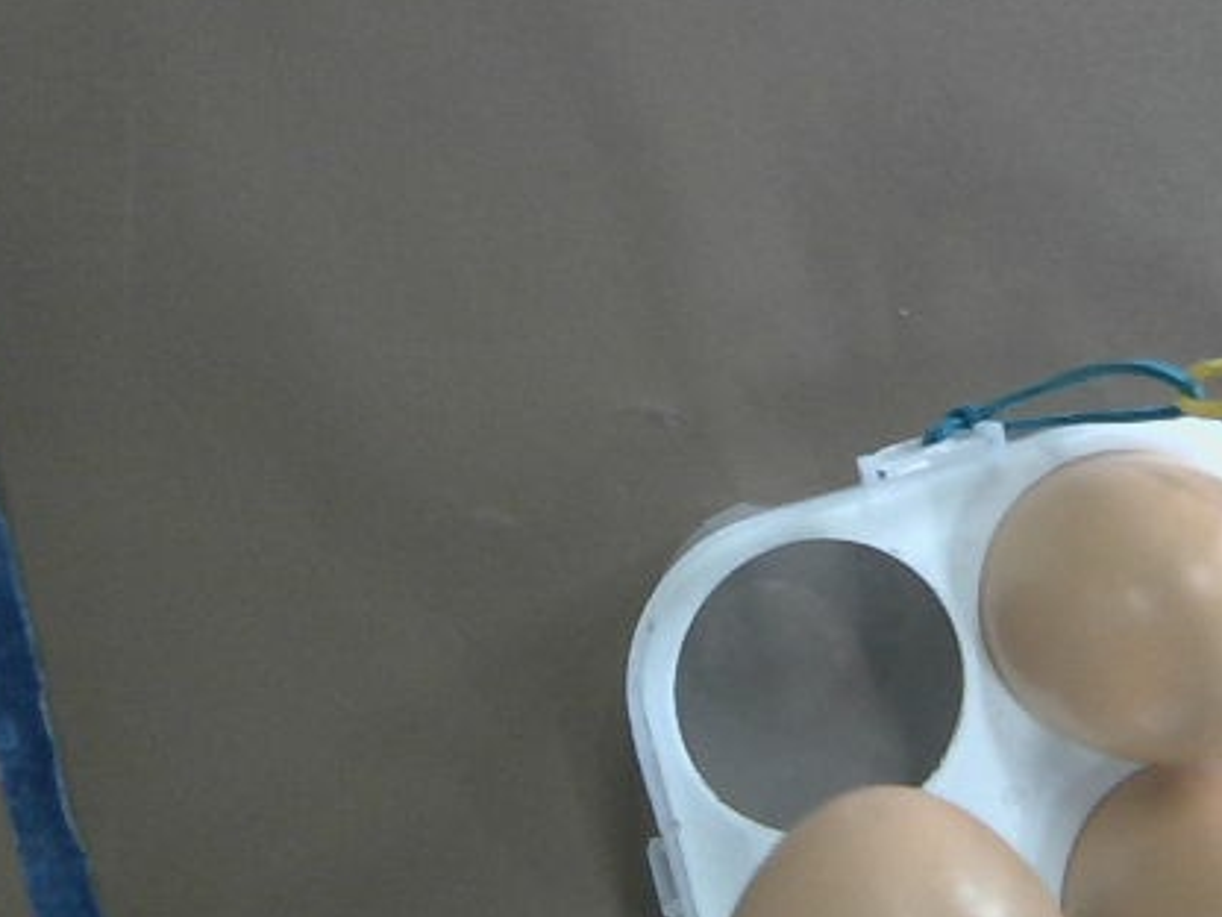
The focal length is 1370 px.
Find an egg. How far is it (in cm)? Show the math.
Position in the image: (1147, 609)
Opposite edges: (1081, 738), (1212, 475)
Apparent size = sqrt((1212 - 1081)^2 + (738 - 475)^2) = 294 px
True size: about 4.2 cm
Depth = focal length * true size / apparent size = 1370 * 4.2 / 294 = 19.6 cm
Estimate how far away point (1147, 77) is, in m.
0.242
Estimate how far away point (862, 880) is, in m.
0.151
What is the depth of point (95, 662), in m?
0.216
